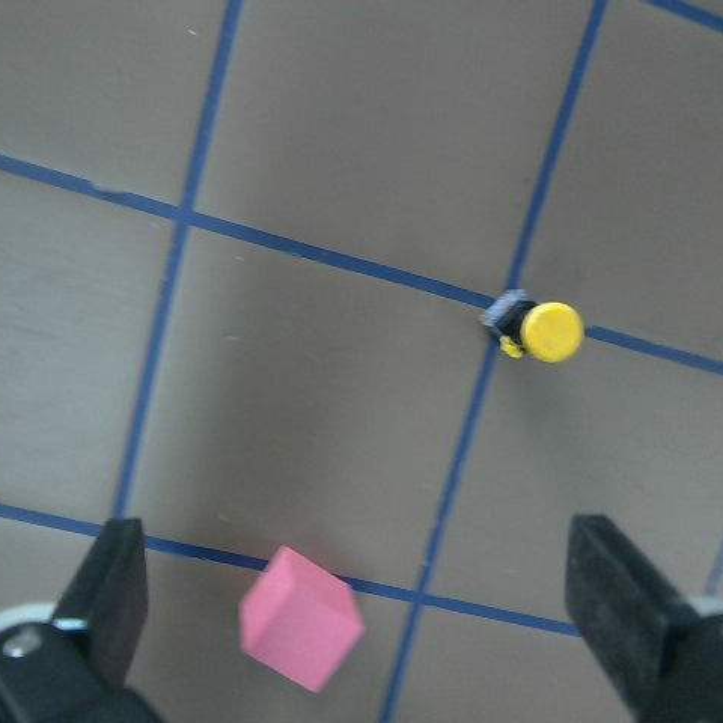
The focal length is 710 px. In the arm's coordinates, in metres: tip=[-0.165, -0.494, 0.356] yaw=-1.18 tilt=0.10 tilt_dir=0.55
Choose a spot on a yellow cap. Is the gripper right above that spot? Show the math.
Yellow cap: pixel (552, 330)
Spot straight below the gripper: (339, 359)
Error right in the image: about 0.133 m
Error up in the image: about 0.023 m
Image right, in the arm's axes = (cos(yaw), sin(yaw)) = (cos(-1.18), sin(-1.18)) = (0.381, -0.925)
Image up, in the arm's axes = (-sin(yaw), cos(yaw)) = (0.925, 0.381)
Move = error right * image right + error up * image up = 0.133 * (0.381, -0.925) + 0.023 * (0.925, 0.381) = (0.072, -0.114) m
Target = tip + move = (-0.165, -0.494) + (0.072, -0.114) = (-0.093, -0.608) m
Distance to move = sqrt(0.072^2 + (-0.114)^2) = 0.135 m
Lined up (within 0.02 m)? 0.135 >= 0.02, so no
